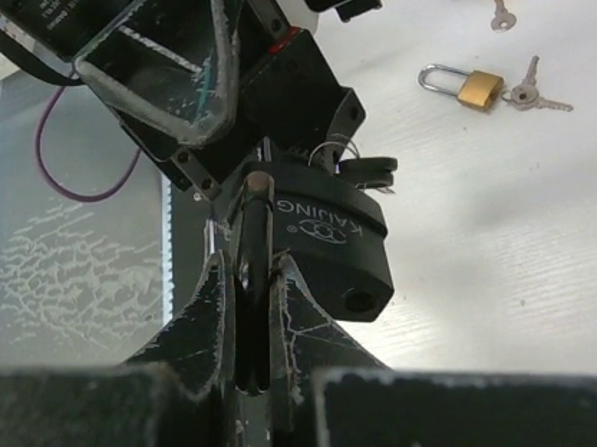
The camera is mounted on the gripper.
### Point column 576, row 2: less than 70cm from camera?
yep

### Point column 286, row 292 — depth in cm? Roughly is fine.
Estimated at 11cm.

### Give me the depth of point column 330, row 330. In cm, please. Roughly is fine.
It's about 9cm away.

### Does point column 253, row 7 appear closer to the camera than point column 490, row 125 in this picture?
yep

